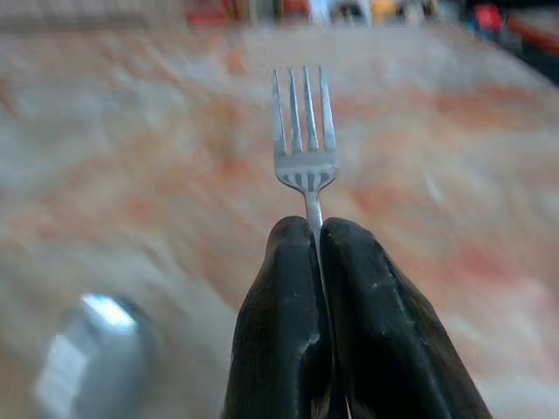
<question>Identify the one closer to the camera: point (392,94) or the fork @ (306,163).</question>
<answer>the fork @ (306,163)</answer>
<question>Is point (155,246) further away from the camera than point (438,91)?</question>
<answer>no</answer>
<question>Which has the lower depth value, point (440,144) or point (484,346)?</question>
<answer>point (484,346)</answer>
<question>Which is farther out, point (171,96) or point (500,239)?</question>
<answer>point (171,96)</answer>
